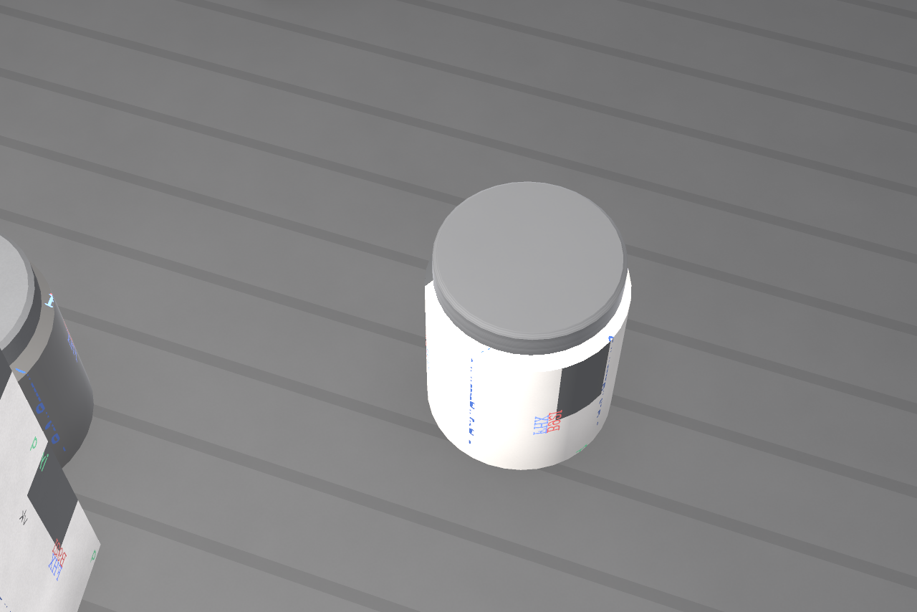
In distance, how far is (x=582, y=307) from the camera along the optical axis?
51.6 cm

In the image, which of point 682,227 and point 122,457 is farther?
point 682,227

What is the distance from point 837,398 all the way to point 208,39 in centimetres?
38.4

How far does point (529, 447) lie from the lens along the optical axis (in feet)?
1.883

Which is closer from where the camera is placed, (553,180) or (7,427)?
(7,427)

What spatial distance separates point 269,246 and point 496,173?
0.121 meters

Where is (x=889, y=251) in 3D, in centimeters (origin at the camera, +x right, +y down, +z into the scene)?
(21.2, -2.7, 66.5)

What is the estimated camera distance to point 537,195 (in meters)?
0.547

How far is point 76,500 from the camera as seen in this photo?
1.766 feet

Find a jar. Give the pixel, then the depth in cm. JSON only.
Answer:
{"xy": [524, 323], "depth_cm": 51.2}

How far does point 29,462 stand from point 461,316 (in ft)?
0.546

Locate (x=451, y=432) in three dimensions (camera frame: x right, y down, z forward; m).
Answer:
(-0.003, 0.055, 0.590)

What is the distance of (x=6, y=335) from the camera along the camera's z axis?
1.698ft

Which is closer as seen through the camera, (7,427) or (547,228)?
(7,427)

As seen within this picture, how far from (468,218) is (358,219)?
0.146 metres

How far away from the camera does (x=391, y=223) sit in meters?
0.673

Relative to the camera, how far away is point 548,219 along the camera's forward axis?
540 mm

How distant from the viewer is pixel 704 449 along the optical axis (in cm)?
60.3
